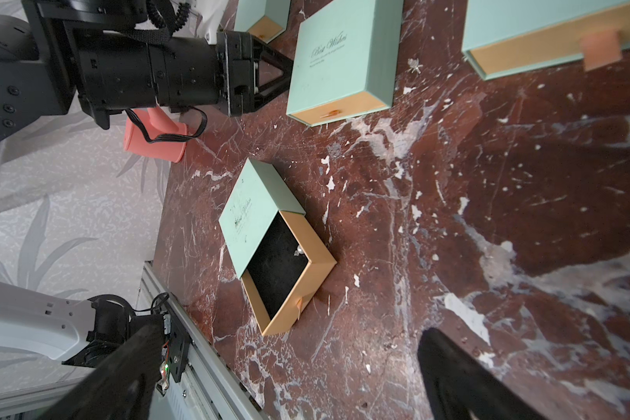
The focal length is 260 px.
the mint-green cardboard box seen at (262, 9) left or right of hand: left
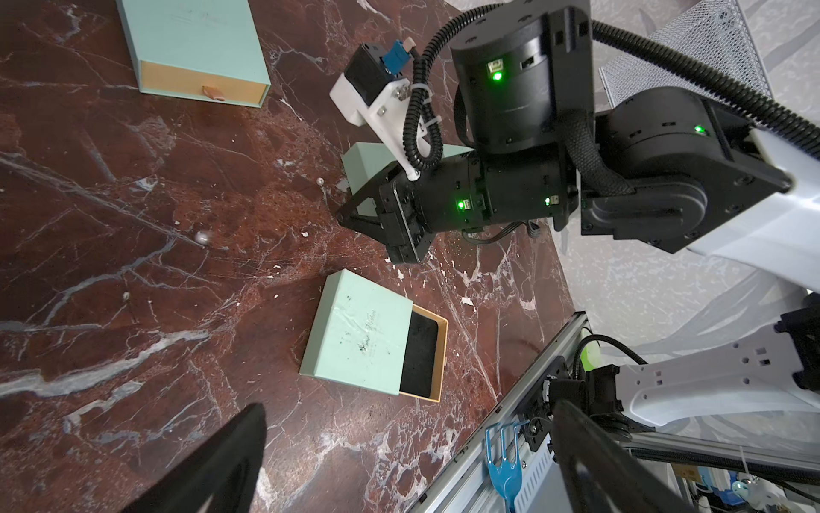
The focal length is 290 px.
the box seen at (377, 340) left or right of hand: left
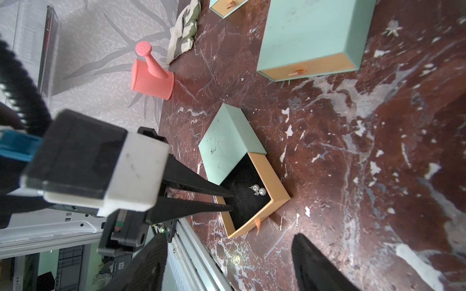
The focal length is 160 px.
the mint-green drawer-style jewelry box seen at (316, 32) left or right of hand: right
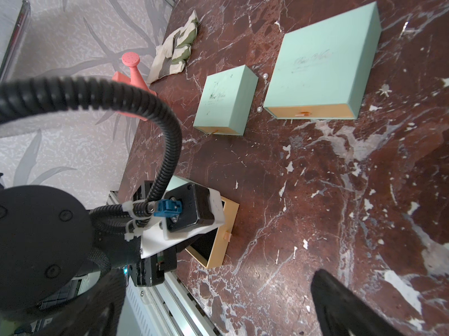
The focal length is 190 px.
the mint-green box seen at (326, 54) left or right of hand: right
